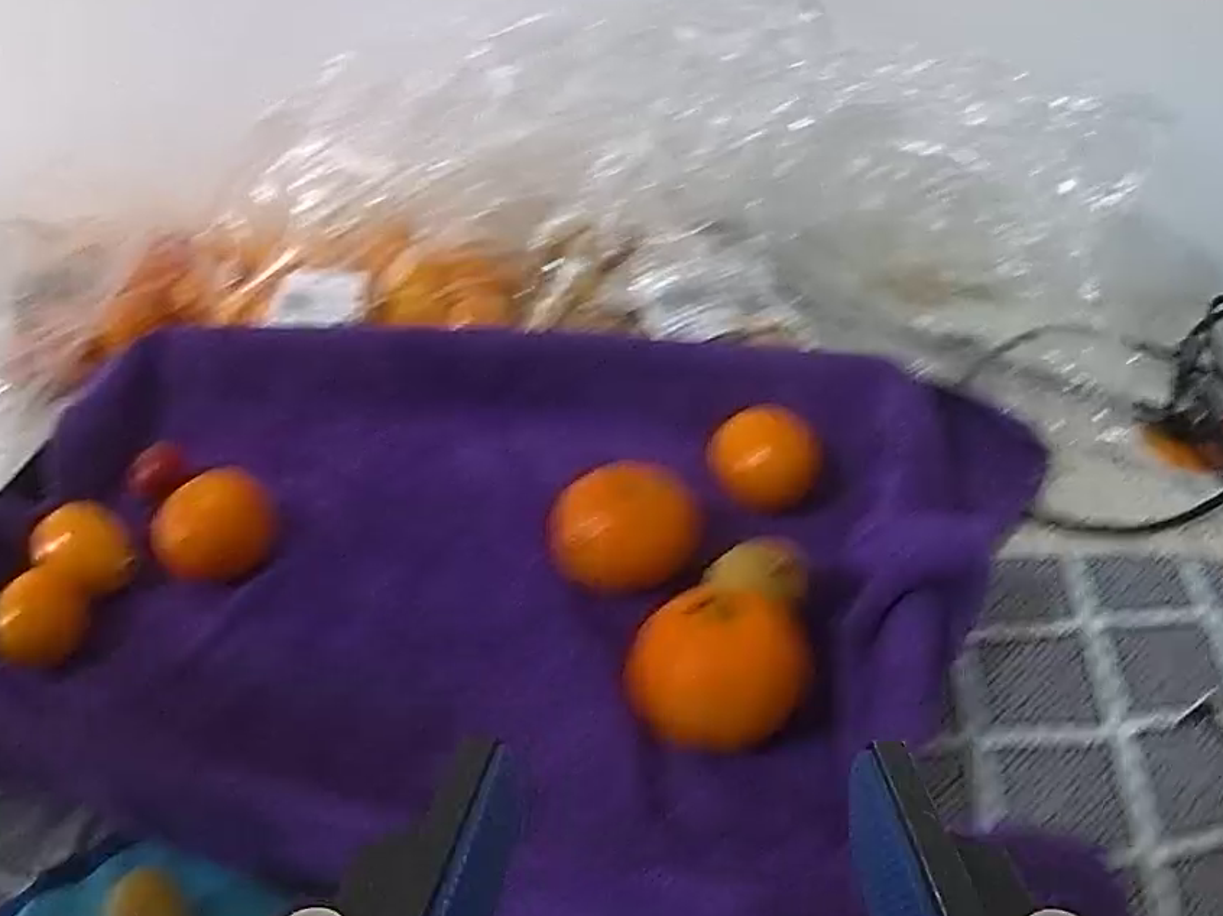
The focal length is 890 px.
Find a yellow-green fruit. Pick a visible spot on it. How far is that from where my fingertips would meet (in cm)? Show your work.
Where the fingertips would meet: pixel (688, 779), depth ≈ 12.9 cm
Yellow-green fruit: pixel (764, 564), depth ≈ 24.4 cm
Ahead = object depth − fingertip depth = 24.4 − 12.9 = 11.5 cm
Right of the fingertips ≈ 2.2 cm
Down from the fingertips ≈ -2.8 cm
Total distance = √(ahead² + right² + down²) = √(11.5² + 2.2² + (-2.8)²) = 12.0 cm
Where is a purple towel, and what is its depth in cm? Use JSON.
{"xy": [273, 721], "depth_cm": 23.3}
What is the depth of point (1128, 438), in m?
0.329
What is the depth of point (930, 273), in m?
0.376
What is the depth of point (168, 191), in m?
0.451
